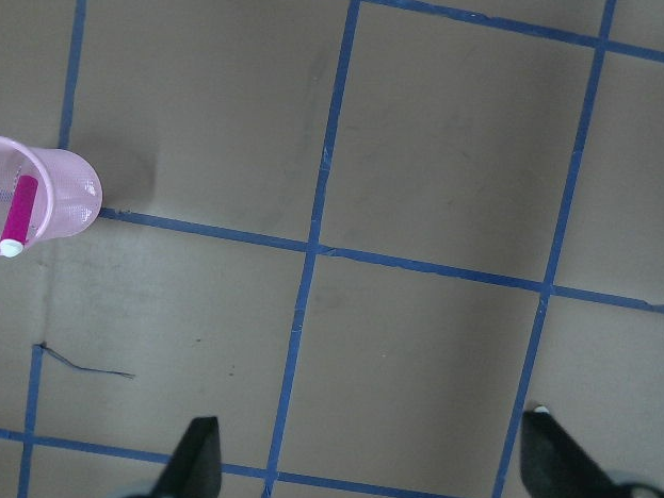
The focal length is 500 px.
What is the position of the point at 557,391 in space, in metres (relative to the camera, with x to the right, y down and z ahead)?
(0.233, 0.147, 0.512)

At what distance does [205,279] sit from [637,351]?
0.446 m

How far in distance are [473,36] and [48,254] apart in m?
0.454

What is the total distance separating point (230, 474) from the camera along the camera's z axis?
0.511 m

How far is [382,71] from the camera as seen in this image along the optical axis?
464 mm

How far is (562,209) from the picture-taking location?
48.8 centimetres

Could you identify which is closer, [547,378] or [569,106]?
[569,106]

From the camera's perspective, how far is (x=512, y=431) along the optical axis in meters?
0.516

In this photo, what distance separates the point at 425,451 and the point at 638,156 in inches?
14.35

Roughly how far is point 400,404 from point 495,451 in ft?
0.372

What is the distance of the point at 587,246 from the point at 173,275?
0.410 meters

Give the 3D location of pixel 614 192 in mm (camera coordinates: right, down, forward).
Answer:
(278, -56, 488)

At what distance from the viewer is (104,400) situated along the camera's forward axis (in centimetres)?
49.6

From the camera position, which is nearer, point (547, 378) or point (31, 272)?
point (31, 272)

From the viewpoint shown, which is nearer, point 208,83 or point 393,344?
point 208,83

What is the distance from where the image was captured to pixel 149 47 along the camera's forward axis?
0.453 metres

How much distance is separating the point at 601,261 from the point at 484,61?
230 mm

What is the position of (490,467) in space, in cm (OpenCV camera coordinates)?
(16.6, 23.0, 52.0)

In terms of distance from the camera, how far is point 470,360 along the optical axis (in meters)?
0.505

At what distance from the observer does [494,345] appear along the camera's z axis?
0.503 m

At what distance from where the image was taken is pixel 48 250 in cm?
47.4
